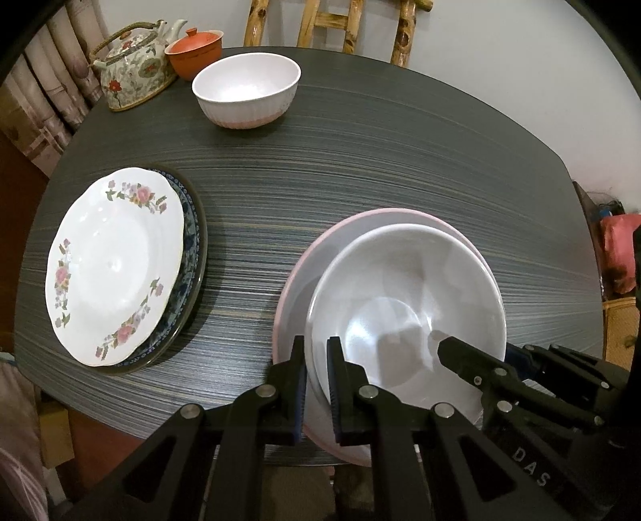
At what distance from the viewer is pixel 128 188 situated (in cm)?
16.2

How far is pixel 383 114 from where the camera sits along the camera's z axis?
26.3cm

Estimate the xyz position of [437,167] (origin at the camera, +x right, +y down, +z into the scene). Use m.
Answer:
(0.148, -0.133, 0.252)

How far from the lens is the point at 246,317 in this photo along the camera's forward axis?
18.5cm

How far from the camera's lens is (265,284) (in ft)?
0.64

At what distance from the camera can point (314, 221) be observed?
0.21m

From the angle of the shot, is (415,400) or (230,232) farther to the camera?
(230,232)

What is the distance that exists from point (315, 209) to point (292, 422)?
7.17 inches

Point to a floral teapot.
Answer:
(132,76)

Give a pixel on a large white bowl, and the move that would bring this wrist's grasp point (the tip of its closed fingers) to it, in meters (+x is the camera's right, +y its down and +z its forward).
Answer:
(405,304), offset (0.057, -0.017, 0.019)

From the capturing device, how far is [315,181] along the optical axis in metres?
0.22

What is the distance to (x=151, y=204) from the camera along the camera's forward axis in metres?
0.16

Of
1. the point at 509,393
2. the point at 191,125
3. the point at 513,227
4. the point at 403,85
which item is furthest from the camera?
the point at 403,85

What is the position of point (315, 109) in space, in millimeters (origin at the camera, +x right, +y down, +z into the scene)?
(-1, -203, 249)

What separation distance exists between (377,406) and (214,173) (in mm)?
235

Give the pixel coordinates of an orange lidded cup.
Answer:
(194, 57)

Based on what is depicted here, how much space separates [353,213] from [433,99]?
0.30m

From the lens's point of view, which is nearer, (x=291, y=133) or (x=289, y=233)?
(x=289, y=233)

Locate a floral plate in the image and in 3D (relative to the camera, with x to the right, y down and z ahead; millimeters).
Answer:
(114, 264), at (-177, -11, 161)

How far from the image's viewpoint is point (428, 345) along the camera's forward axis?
0.487ft

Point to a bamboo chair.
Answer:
(330,21)

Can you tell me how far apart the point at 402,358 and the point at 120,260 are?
236 millimetres

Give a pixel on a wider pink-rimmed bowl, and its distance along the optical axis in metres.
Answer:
(320,256), 0.126 metres
